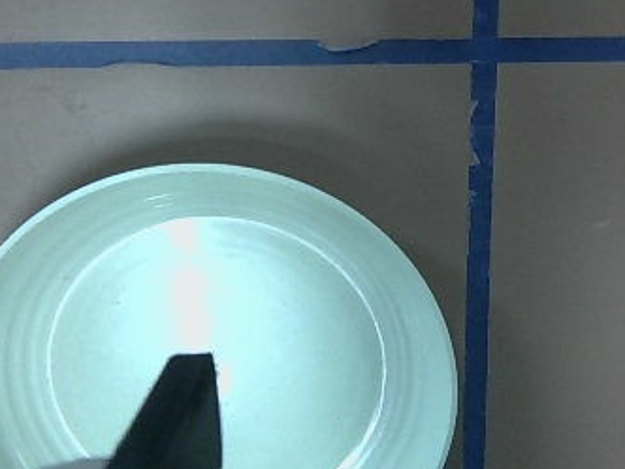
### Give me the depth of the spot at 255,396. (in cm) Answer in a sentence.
The camera is 38 centimetres from the spot at 255,396.

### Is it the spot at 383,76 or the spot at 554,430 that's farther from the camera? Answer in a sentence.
The more distant is the spot at 554,430.

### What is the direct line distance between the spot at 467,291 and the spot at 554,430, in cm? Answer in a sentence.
I'd say 8 centimetres.

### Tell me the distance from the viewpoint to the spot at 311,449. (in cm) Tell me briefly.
Depth: 39 centimetres.

